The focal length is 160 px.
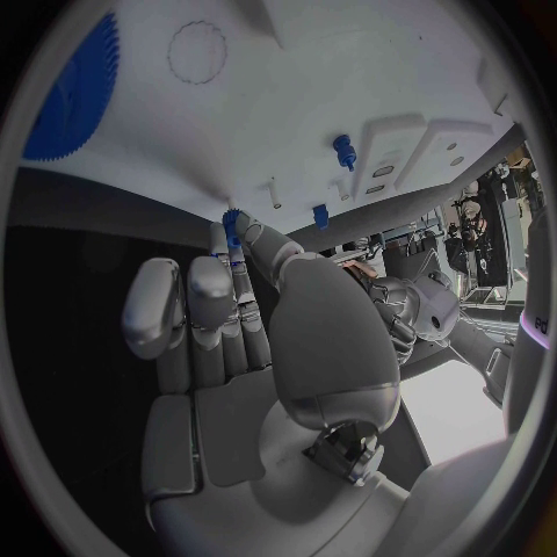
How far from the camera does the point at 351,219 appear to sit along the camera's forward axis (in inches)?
12.24

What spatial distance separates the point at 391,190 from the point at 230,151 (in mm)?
230

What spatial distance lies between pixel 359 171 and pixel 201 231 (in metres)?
0.194

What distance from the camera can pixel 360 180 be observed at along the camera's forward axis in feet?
0.455

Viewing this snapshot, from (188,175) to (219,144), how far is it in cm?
3.1

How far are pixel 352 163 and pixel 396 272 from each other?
1.547m

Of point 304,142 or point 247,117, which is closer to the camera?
point 247,117

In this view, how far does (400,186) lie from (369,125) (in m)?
0.133

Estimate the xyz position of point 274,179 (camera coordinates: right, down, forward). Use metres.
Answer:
(0.000, -0.071, 0.127)

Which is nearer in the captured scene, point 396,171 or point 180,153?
point 180,153

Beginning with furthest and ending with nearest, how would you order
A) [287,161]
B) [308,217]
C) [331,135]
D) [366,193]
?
1. [308,217]
2. [366,193]
3. [287,161]
4. [331,135]

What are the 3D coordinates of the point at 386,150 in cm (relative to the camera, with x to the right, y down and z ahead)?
(9.5, -8.7, 9.4)

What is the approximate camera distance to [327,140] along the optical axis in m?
0.094

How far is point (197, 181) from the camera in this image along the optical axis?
0.099 m

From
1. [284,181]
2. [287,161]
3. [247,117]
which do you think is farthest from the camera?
[284,181]

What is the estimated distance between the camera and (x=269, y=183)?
0.130 meters

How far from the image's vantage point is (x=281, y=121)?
0.074m

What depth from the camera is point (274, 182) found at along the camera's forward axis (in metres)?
0.131

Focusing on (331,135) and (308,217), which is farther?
(308,217)

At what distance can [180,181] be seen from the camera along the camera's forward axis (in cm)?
9.2

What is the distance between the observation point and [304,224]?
0.849ft

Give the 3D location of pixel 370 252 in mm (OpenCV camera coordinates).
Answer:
(1010, -225, 1443)
